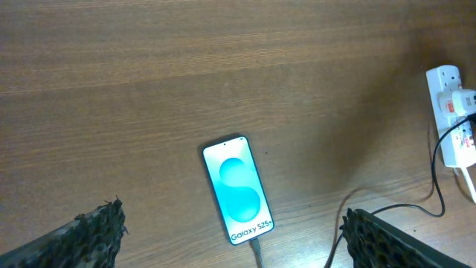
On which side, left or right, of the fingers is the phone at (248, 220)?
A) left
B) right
B)
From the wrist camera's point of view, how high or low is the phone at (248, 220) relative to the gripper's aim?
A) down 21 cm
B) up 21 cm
A)
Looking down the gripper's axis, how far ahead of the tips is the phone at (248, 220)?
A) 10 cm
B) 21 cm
B)
